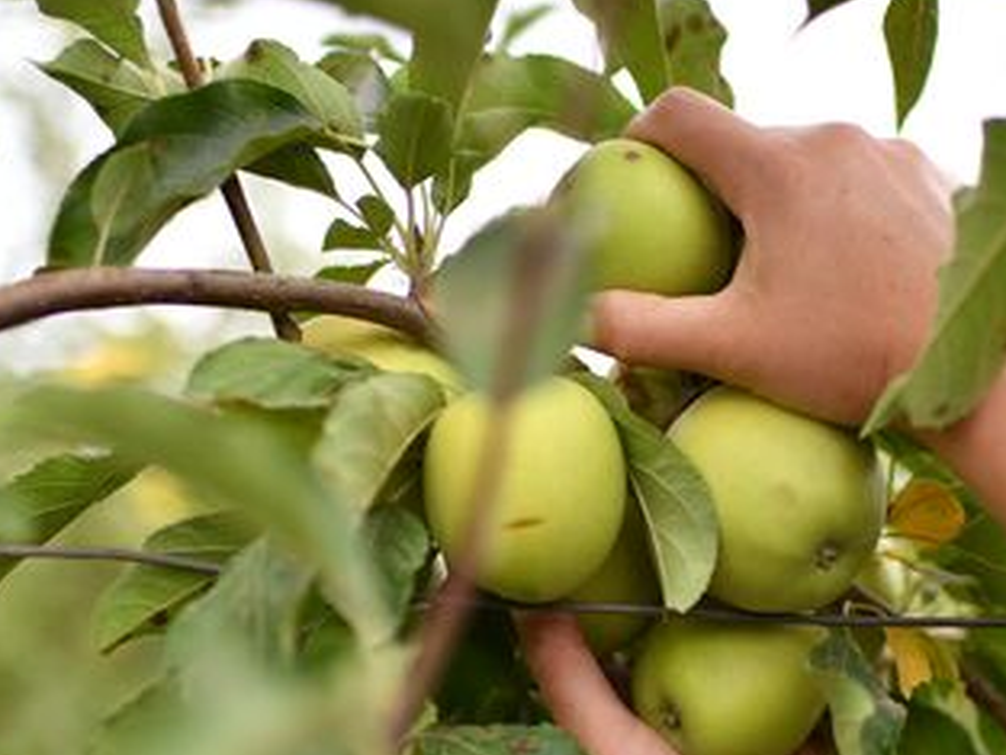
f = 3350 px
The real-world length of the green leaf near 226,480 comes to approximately 9.4 cm.
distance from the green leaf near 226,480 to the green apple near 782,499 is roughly 29.7 cm
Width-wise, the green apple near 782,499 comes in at 7.4 cm.
